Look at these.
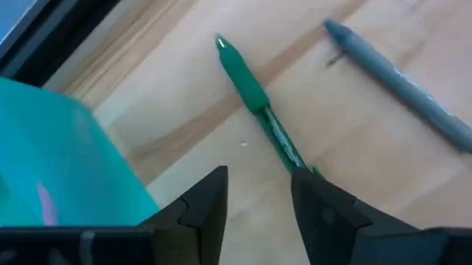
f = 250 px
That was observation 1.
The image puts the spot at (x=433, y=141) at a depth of 113 millimeters.
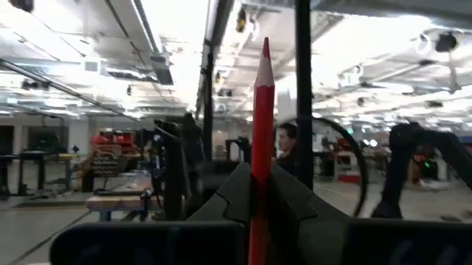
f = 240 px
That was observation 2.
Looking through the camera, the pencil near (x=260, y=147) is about 88 millimeters away.
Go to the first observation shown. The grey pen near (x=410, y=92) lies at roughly 113 millimeters from the camera.
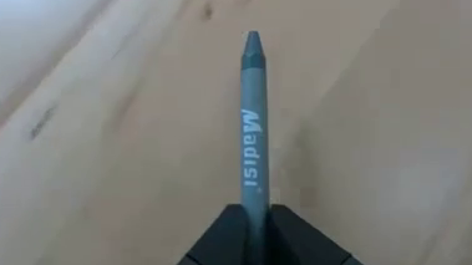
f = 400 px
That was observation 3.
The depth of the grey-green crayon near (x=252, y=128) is 109 millimeters.
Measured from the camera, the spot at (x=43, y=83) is 148 millimeters away.
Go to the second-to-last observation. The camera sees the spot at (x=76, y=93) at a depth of 4893 millimeters.
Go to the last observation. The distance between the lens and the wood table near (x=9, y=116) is 145 millimeters.
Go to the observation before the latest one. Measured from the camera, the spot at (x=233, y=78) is 4898 millimeters away.
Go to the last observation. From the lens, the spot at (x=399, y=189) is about 125 millimeters away.
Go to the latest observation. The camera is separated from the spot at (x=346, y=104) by 136 millimeters.
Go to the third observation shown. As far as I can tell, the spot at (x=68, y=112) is 143 millimeters from the camera.
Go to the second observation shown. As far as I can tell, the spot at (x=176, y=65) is 4584 millimeters from the camera.
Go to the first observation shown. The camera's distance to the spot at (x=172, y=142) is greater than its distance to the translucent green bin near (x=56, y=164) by 36 millimeters.
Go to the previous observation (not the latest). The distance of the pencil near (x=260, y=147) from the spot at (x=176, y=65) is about 4838 millimeters.
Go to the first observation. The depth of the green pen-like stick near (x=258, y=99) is 129 millimeters.
